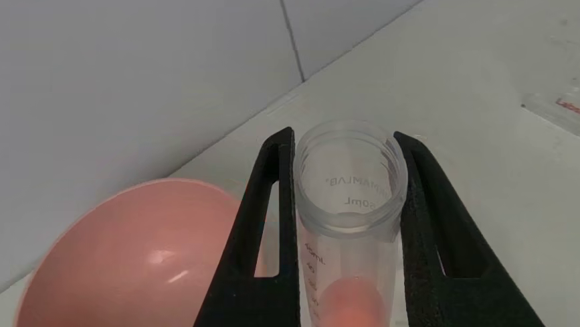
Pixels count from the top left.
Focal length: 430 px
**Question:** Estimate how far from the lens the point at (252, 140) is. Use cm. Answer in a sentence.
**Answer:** The range from the camera to the point at (252, 140) is 41cm.

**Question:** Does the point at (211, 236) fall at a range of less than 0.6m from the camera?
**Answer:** yes

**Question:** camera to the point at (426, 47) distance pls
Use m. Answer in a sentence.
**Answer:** In camera coordinates, the point at (426, 47) has a depth of 0.43m.

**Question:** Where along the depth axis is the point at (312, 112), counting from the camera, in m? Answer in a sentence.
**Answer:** Along the camera's viewing axis, the point at (312, 112) is 0.41m out.

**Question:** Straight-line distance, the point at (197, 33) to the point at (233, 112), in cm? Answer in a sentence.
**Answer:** The distance from the point at (197, 33) to the point at (233, 112) is 9cm.

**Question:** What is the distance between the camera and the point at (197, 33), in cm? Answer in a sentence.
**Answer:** The point at (197, 33) appears at a camera distance of 34cm.

